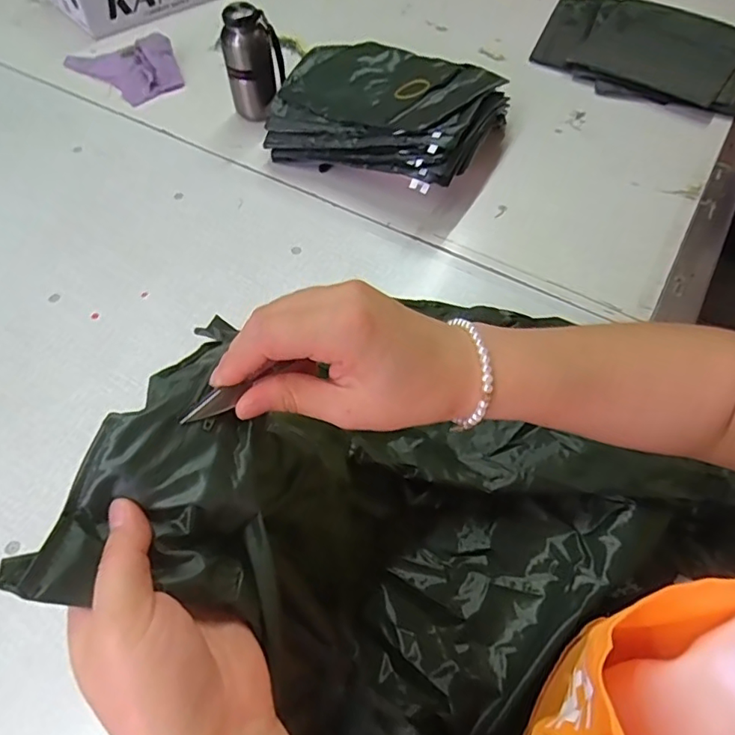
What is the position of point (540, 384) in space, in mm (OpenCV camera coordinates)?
(86, 8, 270)

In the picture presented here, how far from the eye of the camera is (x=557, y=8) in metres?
1.138

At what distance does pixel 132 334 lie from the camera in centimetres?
68.1

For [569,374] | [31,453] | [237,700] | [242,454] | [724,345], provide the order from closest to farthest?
[237,700]
[242,454]
[569,374]
[724,345]
[31,453]

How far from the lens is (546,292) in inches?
28.45

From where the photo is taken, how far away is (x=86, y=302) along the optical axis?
2.347ft

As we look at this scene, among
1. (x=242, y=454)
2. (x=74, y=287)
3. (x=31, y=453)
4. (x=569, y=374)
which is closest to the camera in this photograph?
(x=242, y=454)

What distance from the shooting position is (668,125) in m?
0.941

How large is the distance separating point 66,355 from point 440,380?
57.9cm

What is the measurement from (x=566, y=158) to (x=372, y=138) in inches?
13.52

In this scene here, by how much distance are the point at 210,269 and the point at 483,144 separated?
0.447 metres

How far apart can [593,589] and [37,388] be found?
635 millimetres

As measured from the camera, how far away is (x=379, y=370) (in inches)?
9.40

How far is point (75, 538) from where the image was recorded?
223mm

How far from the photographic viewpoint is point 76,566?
213 mm

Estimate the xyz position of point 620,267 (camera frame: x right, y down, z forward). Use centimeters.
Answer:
(34.7, -13.7, 74.1)

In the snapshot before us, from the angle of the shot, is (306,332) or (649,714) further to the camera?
(649,714)

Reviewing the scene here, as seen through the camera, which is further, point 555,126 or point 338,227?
point 555,126

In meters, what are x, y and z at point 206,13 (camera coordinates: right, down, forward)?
(-0.318, -0.701, 1.070)

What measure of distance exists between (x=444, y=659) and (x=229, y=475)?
324 millimetres

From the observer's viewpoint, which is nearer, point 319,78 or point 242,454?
point 242,454

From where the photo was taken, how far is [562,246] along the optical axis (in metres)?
0.756

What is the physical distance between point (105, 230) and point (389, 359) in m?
0.707
